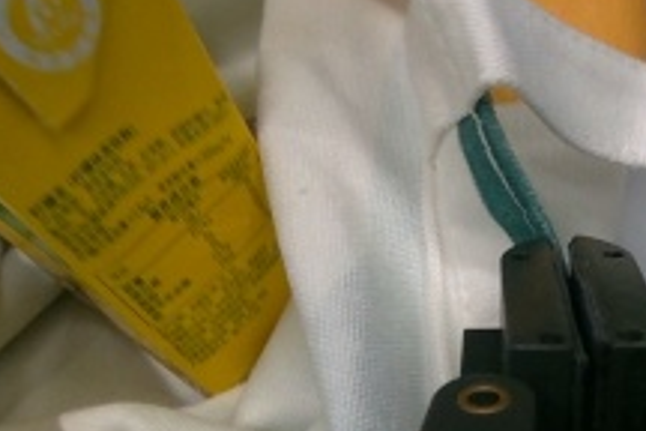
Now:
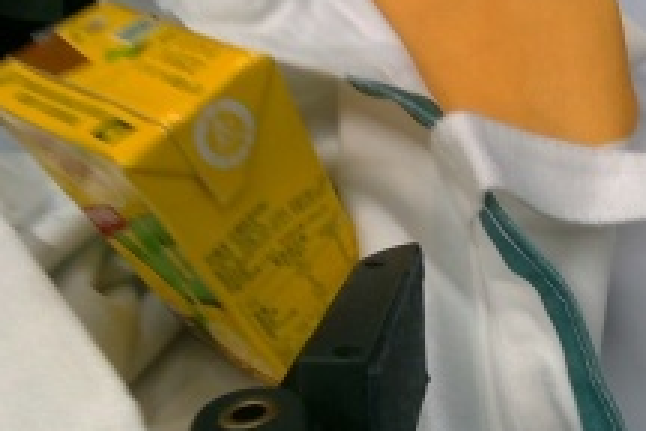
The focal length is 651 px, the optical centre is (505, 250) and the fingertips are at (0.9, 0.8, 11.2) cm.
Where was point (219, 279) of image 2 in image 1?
[58, 239]
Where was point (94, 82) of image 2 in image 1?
out of view
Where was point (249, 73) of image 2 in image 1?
out of view
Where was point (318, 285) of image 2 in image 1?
[221, 246]
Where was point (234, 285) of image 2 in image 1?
[85, 247]
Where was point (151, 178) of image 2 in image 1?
out of view
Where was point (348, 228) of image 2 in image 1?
[258, 166]
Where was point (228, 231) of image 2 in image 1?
[69, 169]
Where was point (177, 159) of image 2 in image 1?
out of view
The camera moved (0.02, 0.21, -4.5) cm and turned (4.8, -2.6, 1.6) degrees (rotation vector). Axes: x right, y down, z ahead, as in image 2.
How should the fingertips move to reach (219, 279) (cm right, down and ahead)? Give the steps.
In image 1: (58, 239)
Lens distortion: small
With the camera's turn undone = (58, 239) rotated by (-4.8, 2.6, -1.6) degrees = (100, 305)
Parallax in x = 100 - 219 = -119 px
Pixels from centre = 100 - 505 = -405 px
Depth = (focal length · move right - pixels from centre · move ahead) / parallax = (651 · 0.02 - (-405) · (-4.5)) / (-119) = (13.02 - 1822.5) / (-119) = -1809.48 / (-119) = 15.2 cm
Right of the camera = (x - centre x) · depth / focal length = (219 - 505) · 15.2 / 651 = -6.7 cm
Down from the camera = (y - centre y) · depth / focal length = (279 - 250) · 15.2 / 651 = 0.7 cm
Offset = (right, down, depth) - fingertips = (-6.7, 0.7, 15.2) - (0.9, 0.8, 11.2) = (-7.6, -0.1, 4.0) cm
Between the fingers? no
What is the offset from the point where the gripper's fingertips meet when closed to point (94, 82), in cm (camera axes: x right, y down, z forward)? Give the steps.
In image 1: out of view, so can't triangulate
Estimated depth ≈ 14.0 cm
Right of the camera = (x - centre x) · depth / focal length = (94 - 505) · 14.0 / 651 = -8.8 cm
Down from the camera = (y - centre y) · depth / focal length = (82 - 250) · 14.0 / 651 = -3.6 cm
Offset = (right, down, depth) - fingertips = (-8.8, -3.6, 14.0) - (0.9, 0.8, 11.2) = (-9.7, -4.4, 2.8) cm
Between the fingers? no
